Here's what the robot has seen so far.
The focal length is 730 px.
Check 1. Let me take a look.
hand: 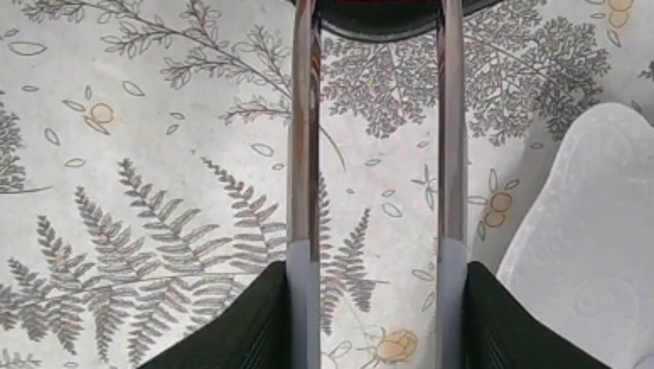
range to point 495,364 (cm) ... 9.6
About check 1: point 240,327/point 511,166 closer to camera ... point 240,327
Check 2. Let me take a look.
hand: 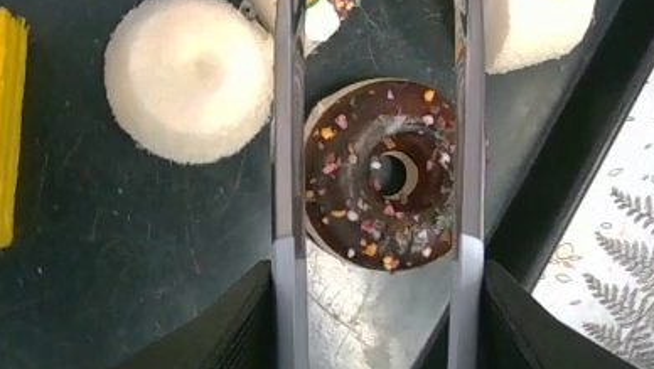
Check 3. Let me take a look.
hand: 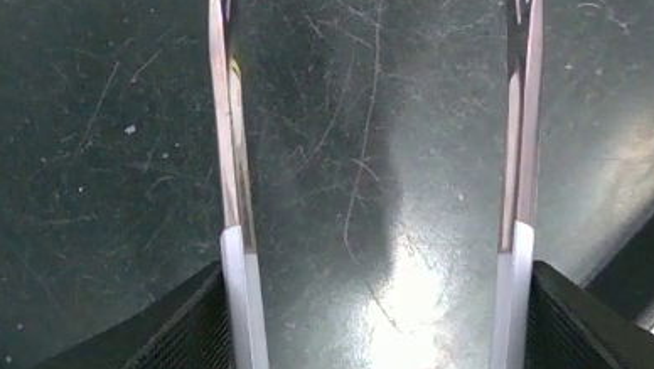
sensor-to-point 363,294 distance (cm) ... 22.9
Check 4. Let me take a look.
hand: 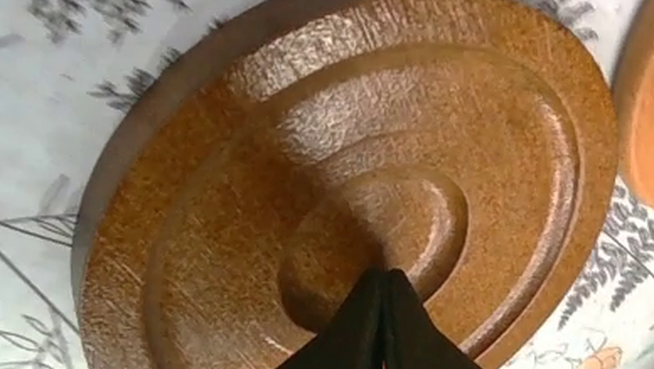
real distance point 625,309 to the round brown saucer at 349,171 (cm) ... 12.2
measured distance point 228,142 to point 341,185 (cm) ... 2.4
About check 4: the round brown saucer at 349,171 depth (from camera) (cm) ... 12.6
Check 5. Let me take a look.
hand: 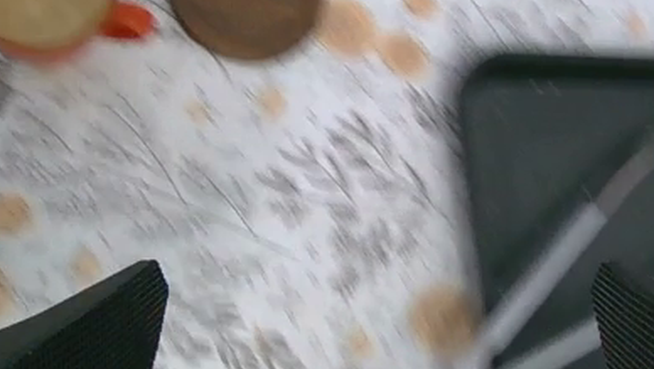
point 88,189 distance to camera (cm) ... 37.6
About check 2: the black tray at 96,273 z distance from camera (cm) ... 25.4
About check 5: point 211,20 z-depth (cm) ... 40.7
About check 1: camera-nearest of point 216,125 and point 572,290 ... point 216,125
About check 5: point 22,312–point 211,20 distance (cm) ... 17.8
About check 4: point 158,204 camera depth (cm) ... 11.4
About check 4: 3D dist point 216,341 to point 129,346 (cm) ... 1.6
